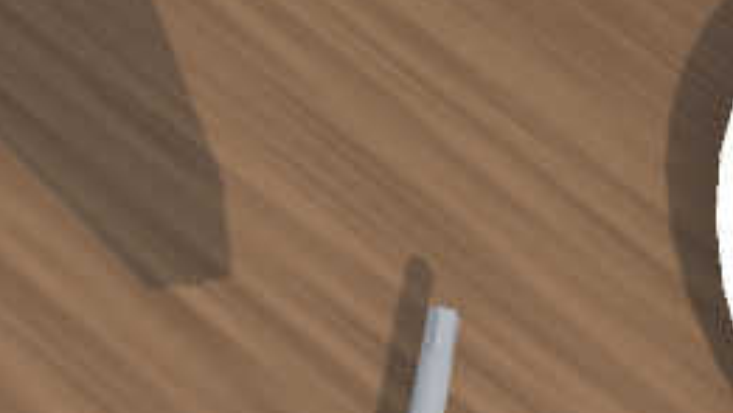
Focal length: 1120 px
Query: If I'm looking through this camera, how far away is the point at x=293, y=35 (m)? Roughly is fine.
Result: That's 0.26 m.
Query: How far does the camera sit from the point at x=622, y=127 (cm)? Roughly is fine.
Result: 27 cm.
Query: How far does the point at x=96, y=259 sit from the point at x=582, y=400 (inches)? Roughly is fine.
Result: They're about 4 in apart.
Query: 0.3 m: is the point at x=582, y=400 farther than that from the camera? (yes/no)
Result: No.
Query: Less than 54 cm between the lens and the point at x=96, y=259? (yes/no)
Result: Yes.
